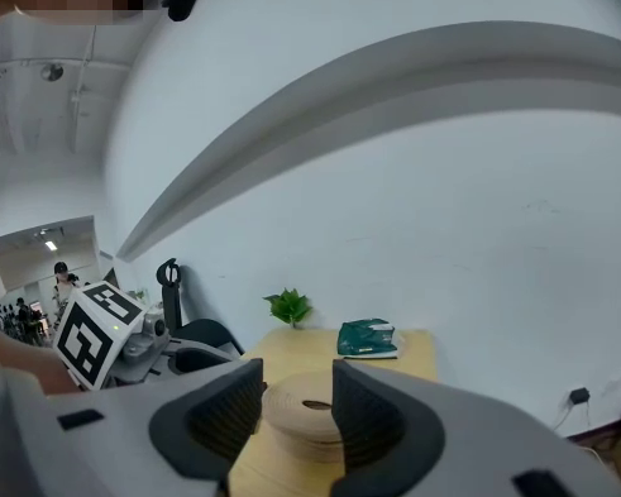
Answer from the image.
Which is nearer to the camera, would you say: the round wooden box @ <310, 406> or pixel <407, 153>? The round wooden box @ <310, 406>.
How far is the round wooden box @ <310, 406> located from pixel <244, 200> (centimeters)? 74.2 centimeters.
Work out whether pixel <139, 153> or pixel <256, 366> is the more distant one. Pixel <139, 153>.
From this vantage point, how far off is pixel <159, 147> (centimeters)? 77.8 centimeters.
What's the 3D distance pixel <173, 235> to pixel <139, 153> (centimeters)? 62.7 centimeters.
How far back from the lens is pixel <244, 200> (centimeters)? 76.3 centimeters.
